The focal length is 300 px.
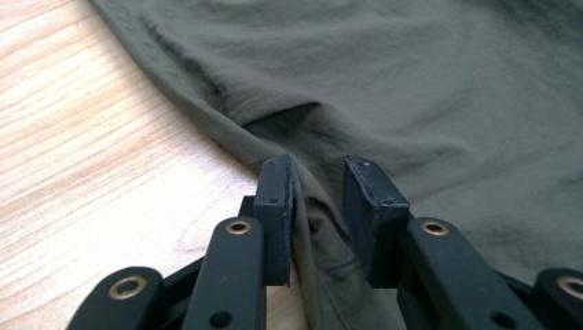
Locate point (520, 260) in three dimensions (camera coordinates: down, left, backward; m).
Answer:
(0.031, -0.075, -0.097)

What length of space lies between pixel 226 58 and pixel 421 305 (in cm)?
10.5

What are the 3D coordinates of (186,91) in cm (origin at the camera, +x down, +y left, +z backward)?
(-2.6, 3.7, -10.6)

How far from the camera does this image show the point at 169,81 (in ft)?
0.353

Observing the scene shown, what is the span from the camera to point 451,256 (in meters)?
0.060

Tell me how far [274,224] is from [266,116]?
0.046 m

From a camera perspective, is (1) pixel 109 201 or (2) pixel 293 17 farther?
(2) pixel 293 17

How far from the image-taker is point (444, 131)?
0.118 metres

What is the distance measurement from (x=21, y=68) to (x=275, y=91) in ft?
0.361

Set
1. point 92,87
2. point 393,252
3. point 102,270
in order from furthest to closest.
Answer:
point 92,87 → point 102,270 → point 393,252

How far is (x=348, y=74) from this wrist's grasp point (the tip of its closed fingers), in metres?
0.049

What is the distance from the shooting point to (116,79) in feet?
0.416

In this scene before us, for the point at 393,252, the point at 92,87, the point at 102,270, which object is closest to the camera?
the point at 393,252

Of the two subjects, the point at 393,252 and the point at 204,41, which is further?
the point at 204,41

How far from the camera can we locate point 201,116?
10.3 centimetres

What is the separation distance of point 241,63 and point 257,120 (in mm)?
28

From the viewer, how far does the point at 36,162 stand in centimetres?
10.9

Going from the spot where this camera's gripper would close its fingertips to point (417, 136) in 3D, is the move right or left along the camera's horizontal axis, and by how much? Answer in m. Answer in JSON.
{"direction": "right", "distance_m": 0.038}

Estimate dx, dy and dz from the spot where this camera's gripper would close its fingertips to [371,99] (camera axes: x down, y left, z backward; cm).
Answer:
(-3.4, -2.3, -0.6)

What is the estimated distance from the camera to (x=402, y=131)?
0.112m

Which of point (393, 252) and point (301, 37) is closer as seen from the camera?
point (393, 252)

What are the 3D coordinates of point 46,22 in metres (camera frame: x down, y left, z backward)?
(-0.065, 0.112, -0.135)

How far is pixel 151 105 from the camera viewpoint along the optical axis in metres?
0.123

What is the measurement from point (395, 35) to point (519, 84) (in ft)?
0.209

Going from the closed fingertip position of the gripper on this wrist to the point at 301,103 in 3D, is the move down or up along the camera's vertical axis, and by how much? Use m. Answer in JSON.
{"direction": "up", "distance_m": 0.029}

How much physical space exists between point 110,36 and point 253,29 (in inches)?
2.62

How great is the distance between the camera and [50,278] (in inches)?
3.75
